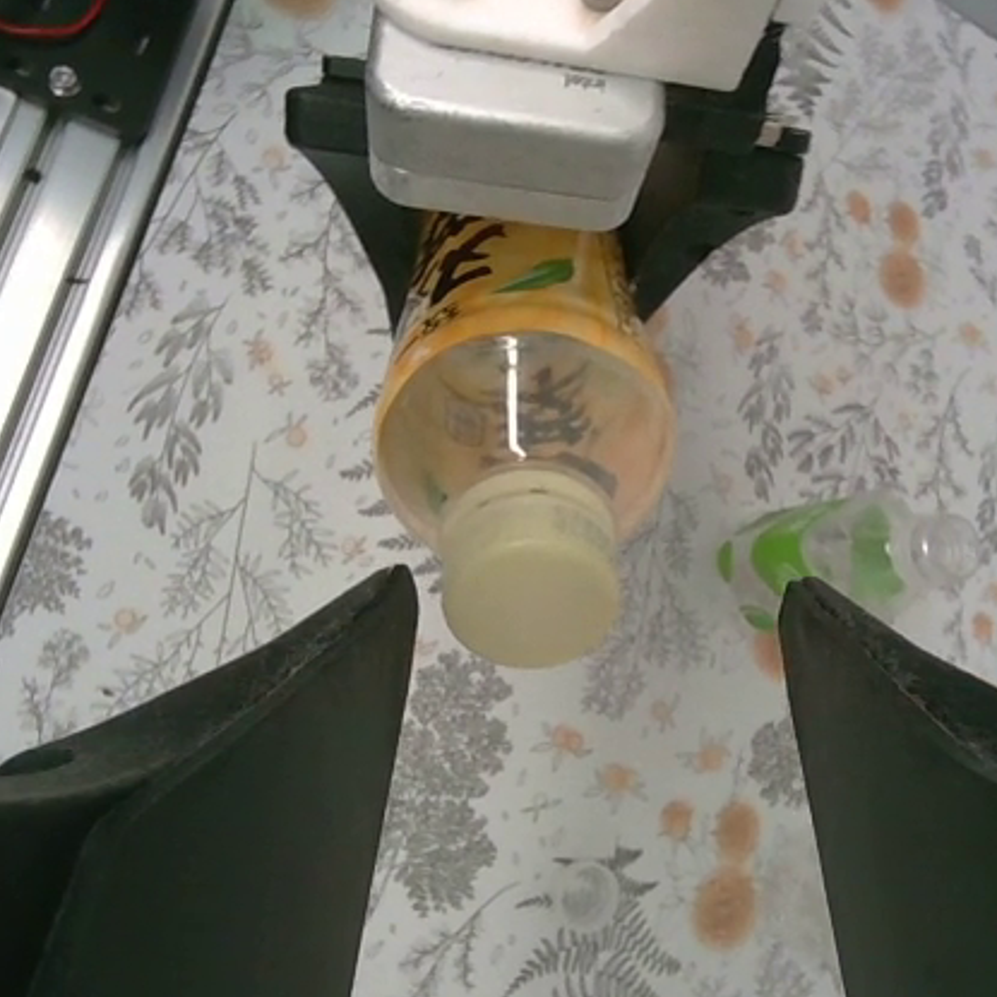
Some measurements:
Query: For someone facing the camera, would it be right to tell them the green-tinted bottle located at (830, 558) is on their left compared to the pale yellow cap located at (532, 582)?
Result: Yes
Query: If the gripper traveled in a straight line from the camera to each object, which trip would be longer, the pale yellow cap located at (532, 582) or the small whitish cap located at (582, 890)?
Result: The small whitish cap
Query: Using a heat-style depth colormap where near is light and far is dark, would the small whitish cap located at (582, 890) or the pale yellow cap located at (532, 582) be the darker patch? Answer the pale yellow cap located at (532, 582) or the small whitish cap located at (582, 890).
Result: The small whitish cap
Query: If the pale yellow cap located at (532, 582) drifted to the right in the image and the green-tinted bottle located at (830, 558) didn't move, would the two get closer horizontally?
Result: Yes
